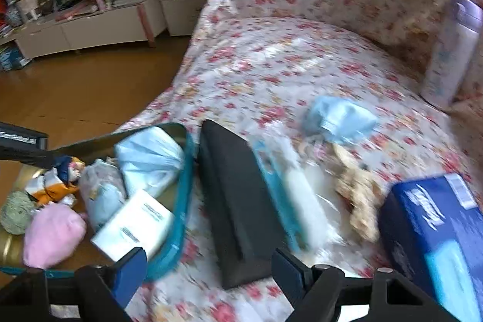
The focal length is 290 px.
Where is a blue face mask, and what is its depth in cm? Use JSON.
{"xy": [150, 160], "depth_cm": 30.4}
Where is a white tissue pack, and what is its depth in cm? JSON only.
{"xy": [134, 229], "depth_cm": 25.7}
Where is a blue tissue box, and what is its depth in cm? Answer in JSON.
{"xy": [450, 241], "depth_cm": 16.6}
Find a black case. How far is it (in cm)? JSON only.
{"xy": [234, 198], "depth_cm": 22.8}
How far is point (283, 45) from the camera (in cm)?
48.8
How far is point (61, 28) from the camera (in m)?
1.552
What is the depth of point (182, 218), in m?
0.268
